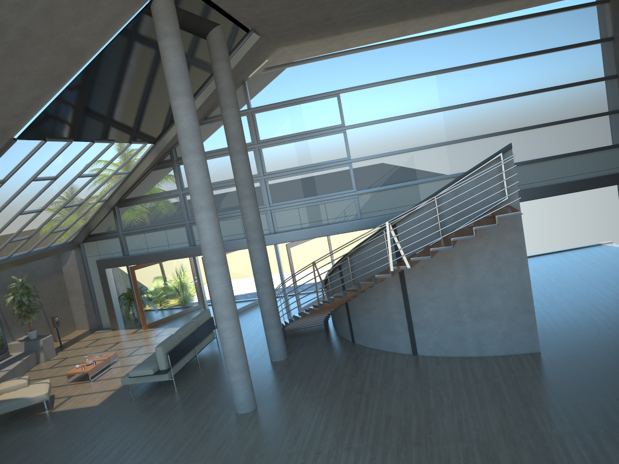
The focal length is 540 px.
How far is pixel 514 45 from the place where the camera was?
45.9 ft

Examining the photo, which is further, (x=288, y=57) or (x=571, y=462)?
(x=288, y=57)

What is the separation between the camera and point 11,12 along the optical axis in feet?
21.5

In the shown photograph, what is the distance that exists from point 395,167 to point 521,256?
5.89 metres

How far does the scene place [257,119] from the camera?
48.2 ft

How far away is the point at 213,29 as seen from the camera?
34.6 feet

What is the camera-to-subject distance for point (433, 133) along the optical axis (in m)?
14.3

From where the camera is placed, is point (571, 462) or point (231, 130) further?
point (231, 130)

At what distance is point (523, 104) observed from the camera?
14.1m

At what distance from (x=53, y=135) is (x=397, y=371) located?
7607 millimetres

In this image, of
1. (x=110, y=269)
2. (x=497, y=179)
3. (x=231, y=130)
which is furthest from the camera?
(x=110, y=269)

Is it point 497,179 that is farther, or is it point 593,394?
point 497,179

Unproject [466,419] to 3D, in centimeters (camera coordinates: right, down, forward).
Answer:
(220, 262, 749)

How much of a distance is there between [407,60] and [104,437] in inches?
442

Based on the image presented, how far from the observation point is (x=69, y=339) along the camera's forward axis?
660 inches

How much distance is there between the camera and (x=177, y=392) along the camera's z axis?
10.6 m

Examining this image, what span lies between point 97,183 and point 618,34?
13703mm

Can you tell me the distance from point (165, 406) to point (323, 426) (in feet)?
11.4

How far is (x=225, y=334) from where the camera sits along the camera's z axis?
8.89 metres

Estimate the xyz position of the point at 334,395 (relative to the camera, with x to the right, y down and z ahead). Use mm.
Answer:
(425, 2771, 9085)

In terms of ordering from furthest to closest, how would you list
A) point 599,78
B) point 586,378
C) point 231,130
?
point 599,78 > point 231,130 > point 586,378

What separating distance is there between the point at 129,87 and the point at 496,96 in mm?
9272

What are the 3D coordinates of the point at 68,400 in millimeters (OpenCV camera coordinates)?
(-5084, 3544, 11285)
